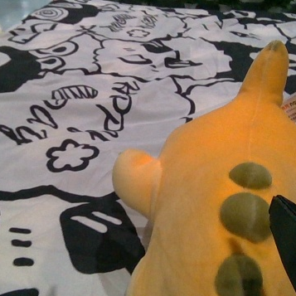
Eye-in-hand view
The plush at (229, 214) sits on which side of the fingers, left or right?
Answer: Right.
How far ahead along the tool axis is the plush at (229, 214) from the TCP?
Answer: ~3 cm.
